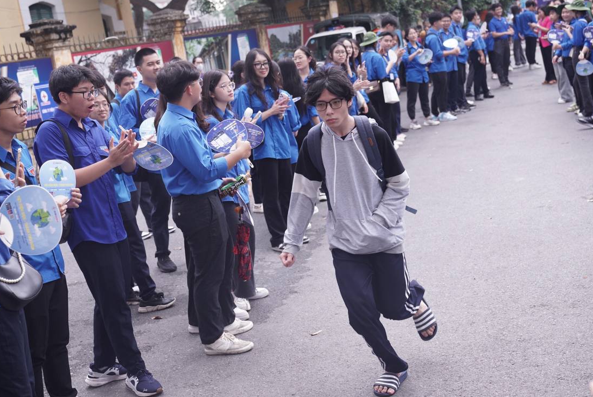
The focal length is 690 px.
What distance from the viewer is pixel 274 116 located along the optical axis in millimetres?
7137

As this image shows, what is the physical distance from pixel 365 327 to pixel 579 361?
1215mm

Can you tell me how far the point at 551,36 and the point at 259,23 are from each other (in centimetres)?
1001

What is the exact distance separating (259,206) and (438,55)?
6184 millimetres

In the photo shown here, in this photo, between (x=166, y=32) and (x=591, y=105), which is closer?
(x=591, y=105)

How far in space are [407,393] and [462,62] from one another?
12.1m

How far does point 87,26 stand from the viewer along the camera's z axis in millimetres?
20088

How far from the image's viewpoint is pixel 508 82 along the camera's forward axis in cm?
1735

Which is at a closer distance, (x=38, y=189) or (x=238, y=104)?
(x=38, y=189)

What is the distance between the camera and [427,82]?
1362 cm

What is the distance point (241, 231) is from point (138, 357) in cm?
127

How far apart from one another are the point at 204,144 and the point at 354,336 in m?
1.67

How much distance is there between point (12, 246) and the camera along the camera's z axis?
3.29m

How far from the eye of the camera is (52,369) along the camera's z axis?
402cm

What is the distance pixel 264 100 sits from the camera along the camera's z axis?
277 inches

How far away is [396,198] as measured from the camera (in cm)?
398

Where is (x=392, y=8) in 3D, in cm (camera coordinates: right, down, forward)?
(355, -698, 2526)

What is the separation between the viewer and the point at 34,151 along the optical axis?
166 inches

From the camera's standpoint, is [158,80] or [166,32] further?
[166,32]

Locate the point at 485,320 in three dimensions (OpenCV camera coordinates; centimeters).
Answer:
(127, 82, 463)

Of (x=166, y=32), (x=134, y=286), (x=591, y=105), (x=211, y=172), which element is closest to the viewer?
(x=211, y=172)

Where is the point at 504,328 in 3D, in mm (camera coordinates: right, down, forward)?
(1341, 839, 4433)

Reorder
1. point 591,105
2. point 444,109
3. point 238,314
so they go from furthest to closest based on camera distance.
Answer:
point 444,109
point 591,105
point 238,314
